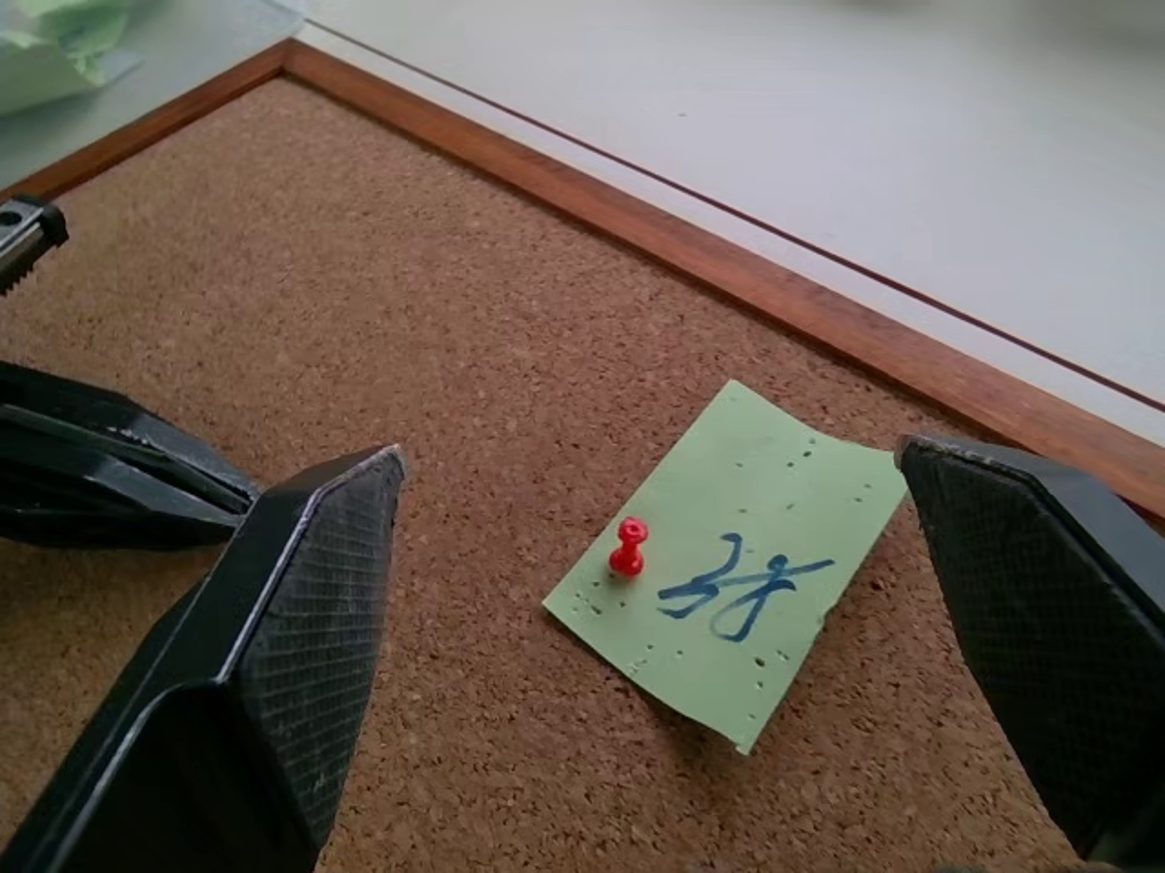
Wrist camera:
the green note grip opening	0.048 metres.
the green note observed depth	0.153 metres.
